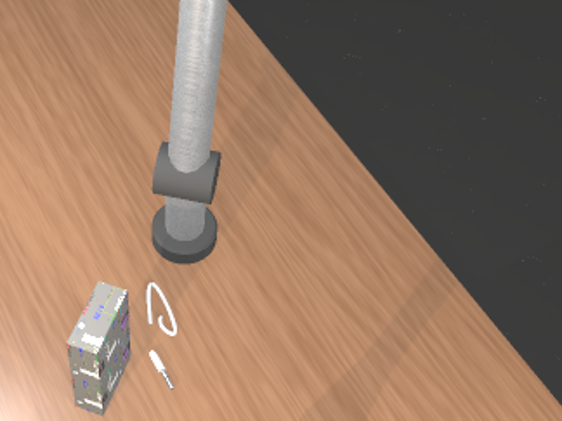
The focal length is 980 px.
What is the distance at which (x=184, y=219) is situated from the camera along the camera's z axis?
139.4 centimetres

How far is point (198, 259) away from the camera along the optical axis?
1.452 meters

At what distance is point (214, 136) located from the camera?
1606 millimetres

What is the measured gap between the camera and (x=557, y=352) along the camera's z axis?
237.6 centimetres

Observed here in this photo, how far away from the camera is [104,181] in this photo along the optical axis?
153.0cm

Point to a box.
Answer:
(99, 347)

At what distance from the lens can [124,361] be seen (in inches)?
52.23

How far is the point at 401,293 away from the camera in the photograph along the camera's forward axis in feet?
4.819

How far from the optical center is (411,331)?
143.4 centimetres

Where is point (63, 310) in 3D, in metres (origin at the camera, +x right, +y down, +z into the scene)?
(-0.312, 0.144, 1.391)
